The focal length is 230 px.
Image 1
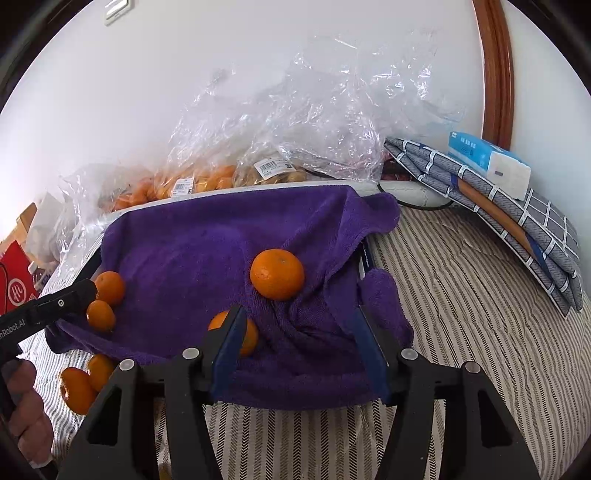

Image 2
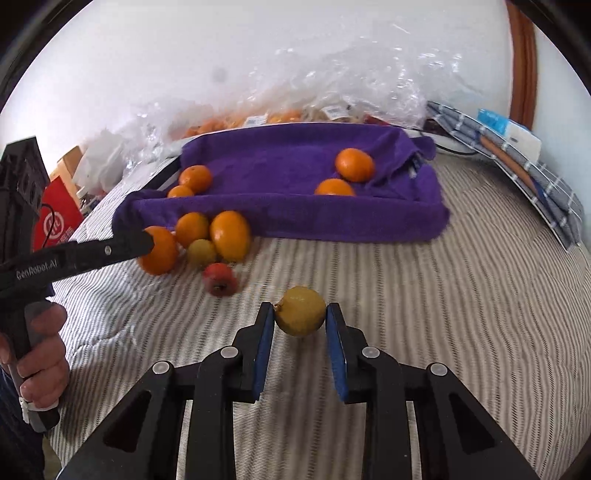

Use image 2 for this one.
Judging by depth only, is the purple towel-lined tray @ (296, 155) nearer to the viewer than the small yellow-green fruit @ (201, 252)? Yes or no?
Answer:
No.
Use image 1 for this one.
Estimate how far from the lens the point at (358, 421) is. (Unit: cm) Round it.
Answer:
The range from the camera to the point at (358, 421) is 11 centimetres.
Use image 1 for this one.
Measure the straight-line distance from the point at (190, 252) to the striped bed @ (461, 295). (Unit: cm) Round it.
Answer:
From the point at (190, 252) to the striped bed @ (461, 295) it is 28 centimetres.
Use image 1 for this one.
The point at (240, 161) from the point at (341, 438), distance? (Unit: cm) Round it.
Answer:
The point at (240, 161) and the point at (341, 438) are 35 centimetres apart.
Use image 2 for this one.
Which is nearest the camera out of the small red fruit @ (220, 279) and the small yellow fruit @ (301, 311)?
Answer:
Depth-wise, of the small red fruit @ (220, 279) and the small yellow fruit @ (301, 311), the nearer is the small yellow fruit.
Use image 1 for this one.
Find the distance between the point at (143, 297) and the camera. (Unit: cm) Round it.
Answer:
The distance from the camera to the point at (143, 297) comes out to 19 centimetres.
